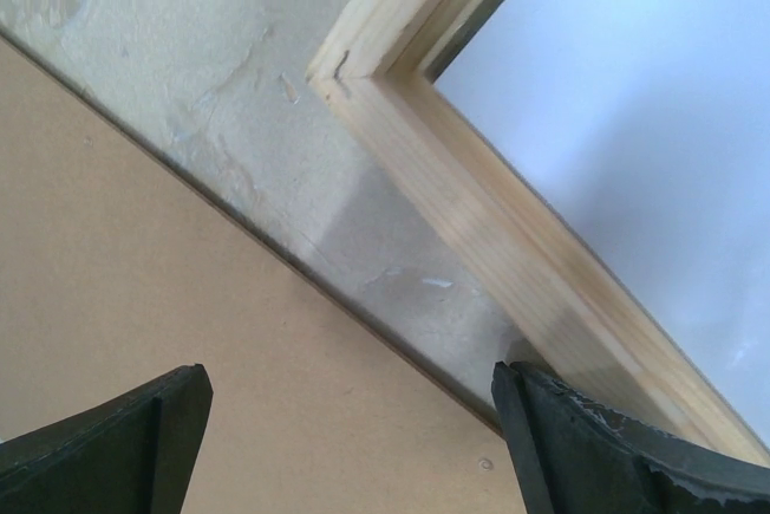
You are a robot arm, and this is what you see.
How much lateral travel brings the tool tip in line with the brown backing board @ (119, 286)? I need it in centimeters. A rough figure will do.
11 centimeters to the left
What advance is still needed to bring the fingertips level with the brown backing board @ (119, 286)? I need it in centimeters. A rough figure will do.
8 centimeters
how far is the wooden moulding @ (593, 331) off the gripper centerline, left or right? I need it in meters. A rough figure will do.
0.06 meters to the right
